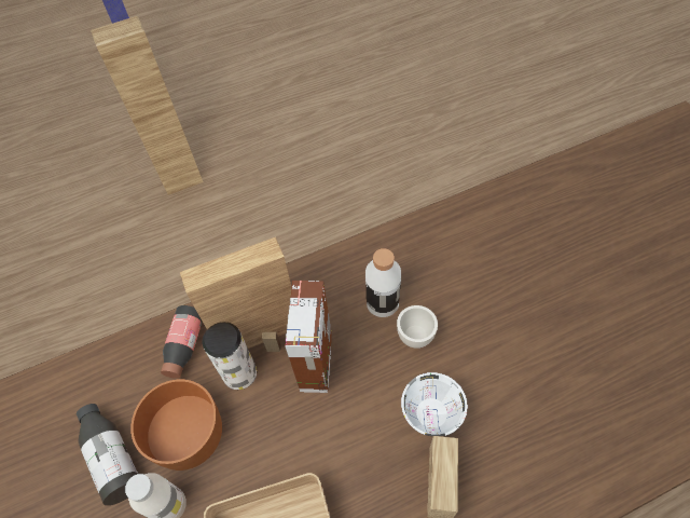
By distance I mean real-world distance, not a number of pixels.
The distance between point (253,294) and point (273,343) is 12.3cm.
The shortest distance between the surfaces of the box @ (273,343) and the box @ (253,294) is 0.7cm.
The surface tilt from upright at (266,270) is 0 degrees.
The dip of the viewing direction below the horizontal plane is 58 degrees.
